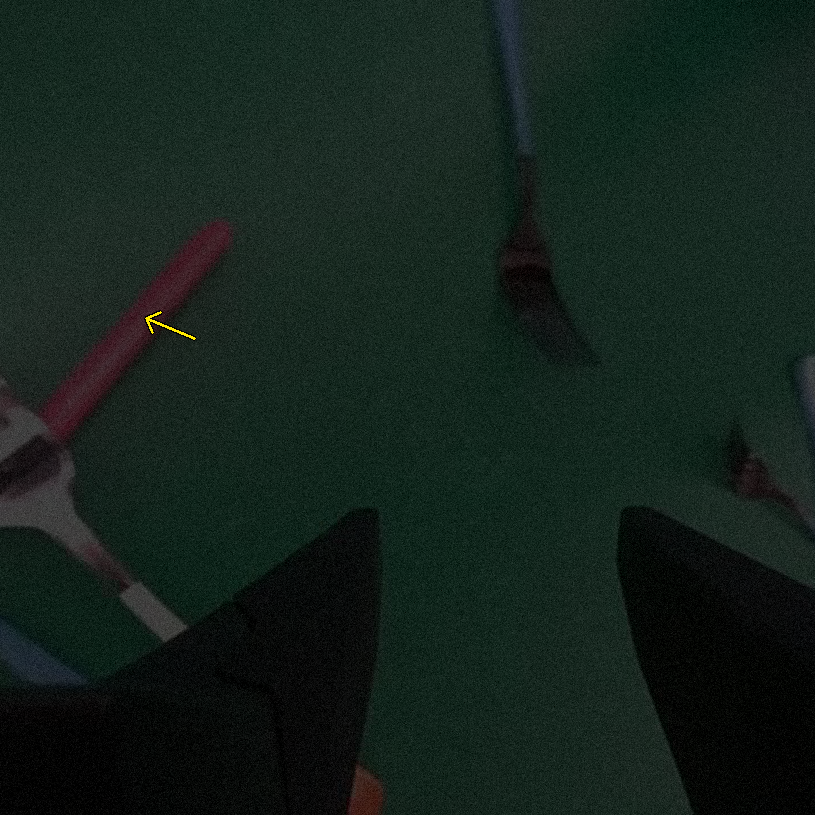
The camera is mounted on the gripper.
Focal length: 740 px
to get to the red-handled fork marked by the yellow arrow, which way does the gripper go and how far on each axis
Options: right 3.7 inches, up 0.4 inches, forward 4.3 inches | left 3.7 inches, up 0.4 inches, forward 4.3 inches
left 3.7 inches, up 0.4 inches, forward 4.3 inches
